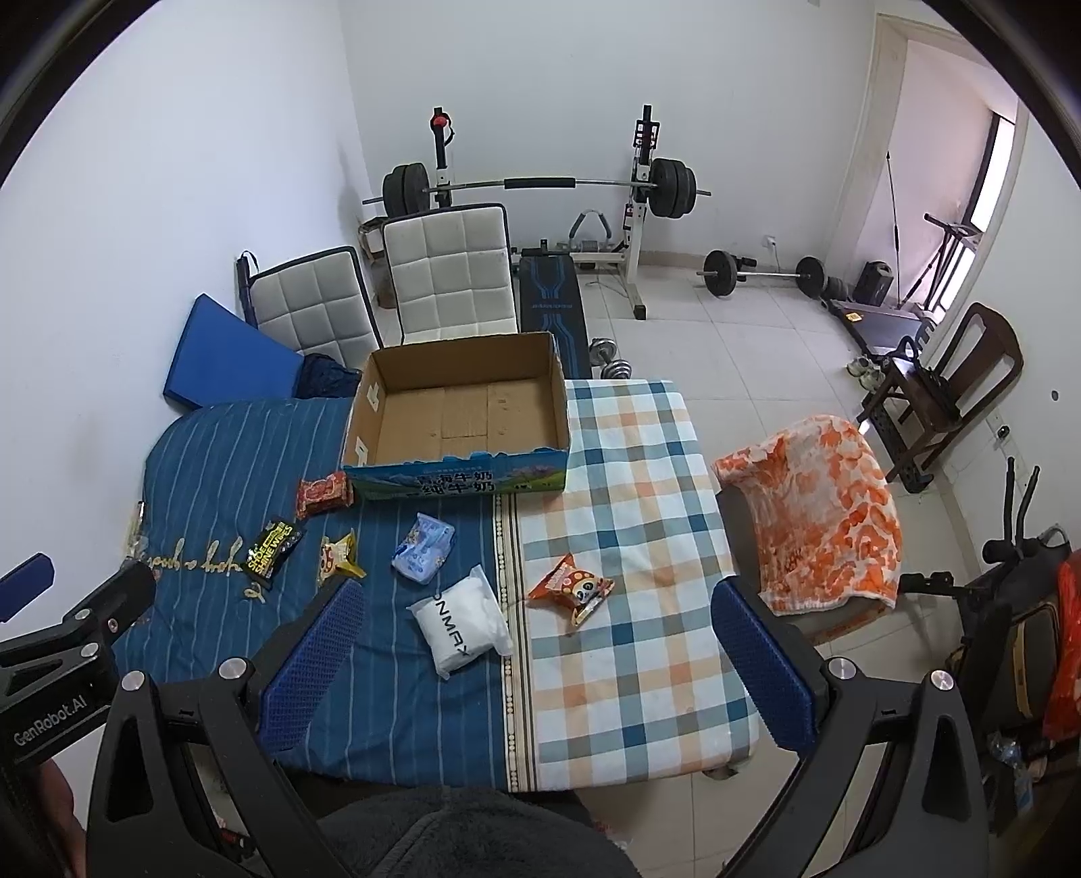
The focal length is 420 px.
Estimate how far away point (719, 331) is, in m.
2.006
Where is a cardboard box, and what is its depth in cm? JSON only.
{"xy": [456, 416], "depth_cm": 74.2}
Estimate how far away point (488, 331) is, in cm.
135.8
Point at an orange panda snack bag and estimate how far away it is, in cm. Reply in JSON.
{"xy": [580, 589], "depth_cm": 52.3}
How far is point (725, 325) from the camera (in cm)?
204.3
